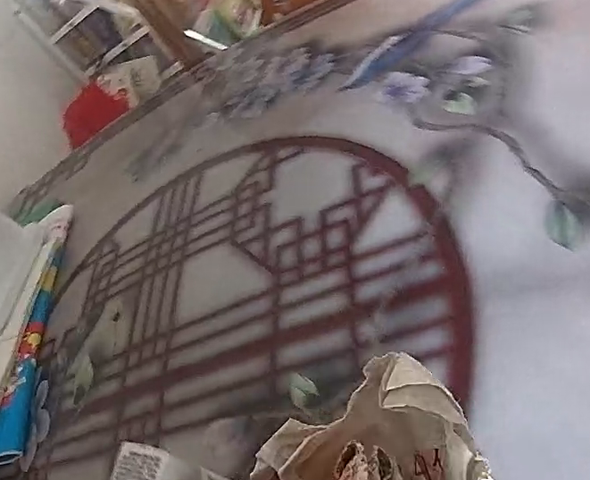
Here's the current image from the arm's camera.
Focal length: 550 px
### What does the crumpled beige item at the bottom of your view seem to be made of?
Paper

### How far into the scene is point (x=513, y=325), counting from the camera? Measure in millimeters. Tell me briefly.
Roughly 232 mm.

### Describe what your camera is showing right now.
A tilted view of a table surface decorated with flowers and a dark red lattice circle, with a crumpled beige wrapper at the bottom, books or papers stacked on the left and shelves in the background.

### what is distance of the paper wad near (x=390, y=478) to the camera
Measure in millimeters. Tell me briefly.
Looks like 100 mm.

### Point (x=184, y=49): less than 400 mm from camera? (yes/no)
no

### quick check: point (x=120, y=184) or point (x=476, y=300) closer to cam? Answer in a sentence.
The nearer one is point (x=476, y=300).

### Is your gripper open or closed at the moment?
Can't tell, the gripper isn't visible.

